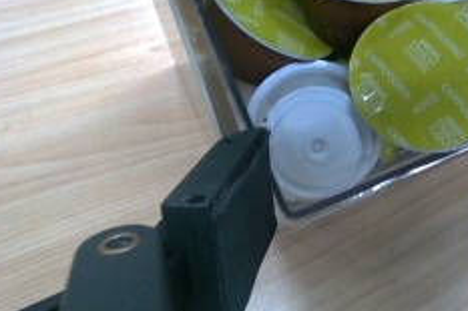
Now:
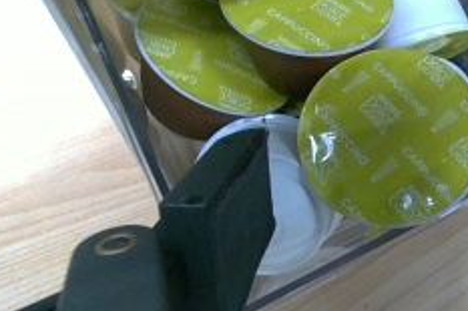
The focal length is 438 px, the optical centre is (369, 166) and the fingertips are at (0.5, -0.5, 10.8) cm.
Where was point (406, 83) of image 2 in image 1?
[445, 30]
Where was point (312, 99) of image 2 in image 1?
[361, 43]
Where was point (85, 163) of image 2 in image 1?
[132, 117]
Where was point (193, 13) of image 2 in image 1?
out of view
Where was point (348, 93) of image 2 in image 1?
[393, 38]
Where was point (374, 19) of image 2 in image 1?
out of view
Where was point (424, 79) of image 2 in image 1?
[461, 28]
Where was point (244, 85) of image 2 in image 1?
[297, 33]
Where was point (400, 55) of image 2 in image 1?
[440, 7]
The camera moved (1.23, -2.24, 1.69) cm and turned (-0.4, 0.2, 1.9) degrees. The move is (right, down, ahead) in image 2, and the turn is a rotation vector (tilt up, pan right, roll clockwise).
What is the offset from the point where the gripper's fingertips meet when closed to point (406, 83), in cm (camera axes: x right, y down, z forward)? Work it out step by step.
Match in image 1: (445, 30)
Lens distortion: small
Without the rotation = (445, 30) rotated by (0.4, -0.2, -1.9) degrees = (439, 24)
Disparity in y = 24 - 83 = -59 px
Pixels from centre = 24 - 166 = -142 px
Depth = (focal length * move down - pixels from centre * move ahead) / disparity = (438 * (-2.24) - (-142) * 1.69) / (-59) = (-981.12 - (-239.98)) / (-59) = -741.14 / (-59) = 12.6 cm
Right of the camera = (x - centre x) * depth / focal length = (406 - 369) * 12.6 / 438 = 1.1 cm
Down from the camera = (y - centre y) * depth / focal length = (83 - 166) * 12.6 / 438 = -2.4 cm
From the fingertips = (right, down, depth) - fingertips = (1.1, -2.4, 12.6) - (0.5, -0.5, 10.8) = (0.6, -1.9, 1.8) cm
Between the fingers? no
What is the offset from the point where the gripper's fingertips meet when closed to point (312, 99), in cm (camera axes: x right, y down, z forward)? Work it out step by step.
Match in image 1: (361, 43)
Lens distortion: small
Without the rotation = (361, 43) rotated by (0.4, -0.2, -1.9) degrees = (355, 40)
Disparity in y = 40 - 99 = -59 px
Pixels from centre = 40 - 166 = -126 px
Depth = (focal length * move down - pixels from centre * move ahead) / disparity = (438 * (-2.24) - (-126) * 1.69) / (-59) = (-981.12 - (-212.94)) / (-59) = -768.18 / (-59) = 13.0 cm
Right of the camera = (x - centre x) * depth / focal length = (312 - 369) * 13.0 / 438 = -1.7 cm
Down from the camera = (y - centre y) * depth / focal length = (99 - 166) * 13.0 / 438 = -2.0 cm
From the fingertips = (right, down, depth) - fingertips = (-1.7, -2.0, 13.0) - (0.5, -0.5, 10.8) = (-2.2, -1.5, 2.2) cm
Between the fingers? no
